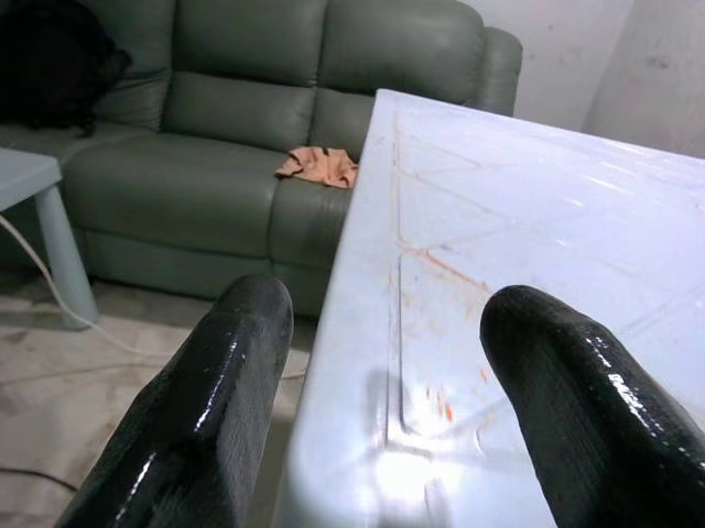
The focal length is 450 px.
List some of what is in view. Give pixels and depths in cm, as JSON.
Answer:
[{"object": "small orange cloth", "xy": [320, 166], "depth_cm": 119.8}]

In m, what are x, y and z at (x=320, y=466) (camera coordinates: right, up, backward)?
(-0.012, -0.062, -0.138)

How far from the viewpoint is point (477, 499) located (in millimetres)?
138

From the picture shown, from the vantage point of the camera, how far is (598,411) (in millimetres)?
64

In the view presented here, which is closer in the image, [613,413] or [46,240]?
[613,413]

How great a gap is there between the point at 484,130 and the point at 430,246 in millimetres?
453

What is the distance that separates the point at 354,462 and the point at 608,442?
0.312 feet

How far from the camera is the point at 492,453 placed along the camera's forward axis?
15.4cm

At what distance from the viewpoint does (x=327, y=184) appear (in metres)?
1.140

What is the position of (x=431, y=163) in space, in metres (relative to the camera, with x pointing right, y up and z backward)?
(0.073, 0.105, -0.465)

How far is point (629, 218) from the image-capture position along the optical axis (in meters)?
0.425

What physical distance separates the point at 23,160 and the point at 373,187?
0.930 m

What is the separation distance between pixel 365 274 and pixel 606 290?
0.505 ft

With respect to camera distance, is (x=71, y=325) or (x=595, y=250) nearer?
(x=595, y=250)

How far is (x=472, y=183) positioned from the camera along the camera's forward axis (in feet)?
1.404

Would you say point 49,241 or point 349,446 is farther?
point 49,241

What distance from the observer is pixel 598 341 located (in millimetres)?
73

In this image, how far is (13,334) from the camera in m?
1.091
